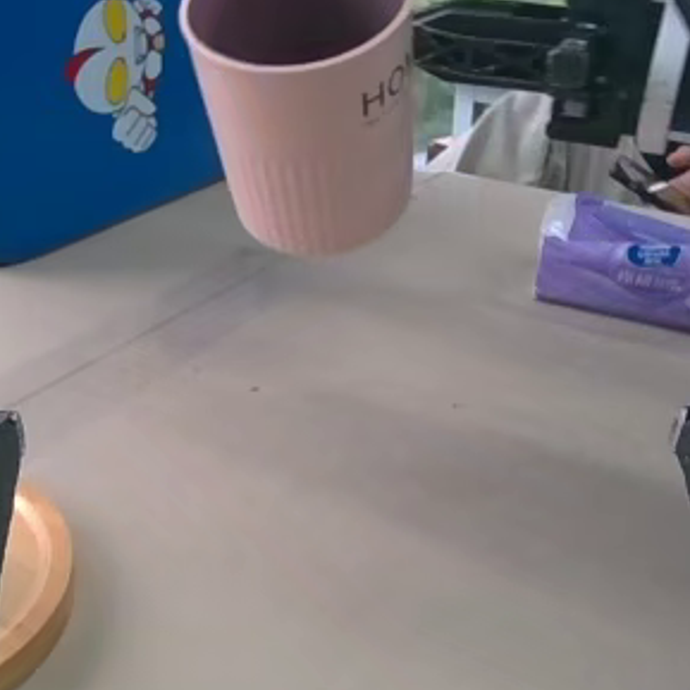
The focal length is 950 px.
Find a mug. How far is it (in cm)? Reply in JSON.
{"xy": [299, 17], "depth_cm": 32.3}
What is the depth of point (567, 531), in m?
0.317
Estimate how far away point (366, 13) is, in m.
0.317
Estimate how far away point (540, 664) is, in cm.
26.1
